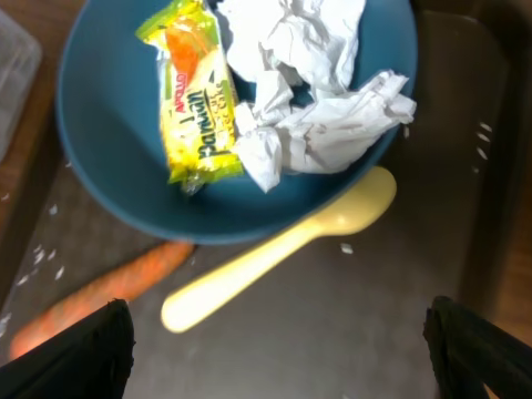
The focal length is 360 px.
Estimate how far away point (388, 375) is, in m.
0.195
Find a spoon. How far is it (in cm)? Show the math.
Position in the image: (276, 249)
Edges: (164, 326), (395, 181)
Apparent size = √((395 − 164)² + (326 − 181)²) = 273 px
Actual size ≈ 16.2 cm
Depth = focal length × actual size / apparent size = 360 × 16.2 / 273 = 21.4 cm
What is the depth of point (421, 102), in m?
0.220
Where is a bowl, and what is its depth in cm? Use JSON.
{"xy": [121, 122], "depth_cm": 23.3}
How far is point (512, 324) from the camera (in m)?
0.191
